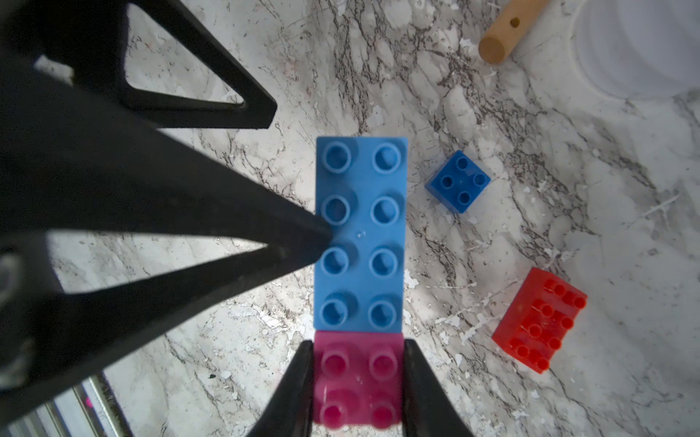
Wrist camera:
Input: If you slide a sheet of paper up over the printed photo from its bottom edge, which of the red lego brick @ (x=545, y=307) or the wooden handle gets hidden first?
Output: the red lego brick
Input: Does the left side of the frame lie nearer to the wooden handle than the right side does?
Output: no
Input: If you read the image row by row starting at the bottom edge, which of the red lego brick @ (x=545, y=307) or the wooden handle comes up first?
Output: the red lego brick
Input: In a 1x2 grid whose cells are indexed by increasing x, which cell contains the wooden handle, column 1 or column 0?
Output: column 1
